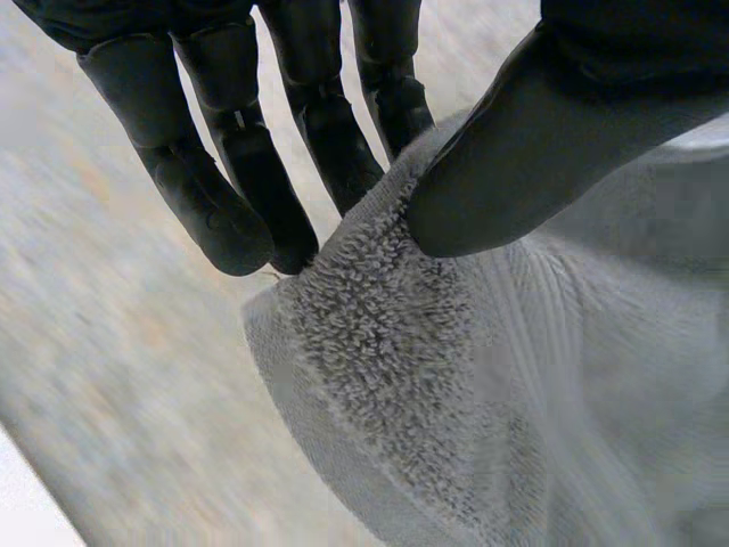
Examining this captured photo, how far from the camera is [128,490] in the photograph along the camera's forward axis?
1.561 feet

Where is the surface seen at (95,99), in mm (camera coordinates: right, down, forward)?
(-315, -207, 516)

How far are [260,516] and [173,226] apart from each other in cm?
33.8

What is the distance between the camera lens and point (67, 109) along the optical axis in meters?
0.51

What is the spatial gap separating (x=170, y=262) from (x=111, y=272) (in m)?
0.07

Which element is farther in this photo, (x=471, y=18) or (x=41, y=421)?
(x=471, y=18)

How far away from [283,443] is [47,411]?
0.835 ft

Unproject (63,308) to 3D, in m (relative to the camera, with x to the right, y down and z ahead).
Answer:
(-0.333, 0.034, 0.489)

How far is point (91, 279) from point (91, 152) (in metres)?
0.15

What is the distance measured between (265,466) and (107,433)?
0.572 ft

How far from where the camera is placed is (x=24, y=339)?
1.578ft

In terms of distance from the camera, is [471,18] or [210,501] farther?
[471,18]

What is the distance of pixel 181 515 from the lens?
1.570 ft

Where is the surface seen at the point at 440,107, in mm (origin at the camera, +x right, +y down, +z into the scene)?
(92, -210, 551)

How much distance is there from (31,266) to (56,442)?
19.4 centimetres

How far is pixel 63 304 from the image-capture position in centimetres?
48.9

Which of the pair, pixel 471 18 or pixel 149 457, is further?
pixel 471 18

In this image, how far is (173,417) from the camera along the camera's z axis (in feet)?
1.60

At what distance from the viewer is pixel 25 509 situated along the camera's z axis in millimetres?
446

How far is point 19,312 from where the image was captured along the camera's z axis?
0.48 metres

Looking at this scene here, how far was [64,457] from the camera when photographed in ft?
1.55
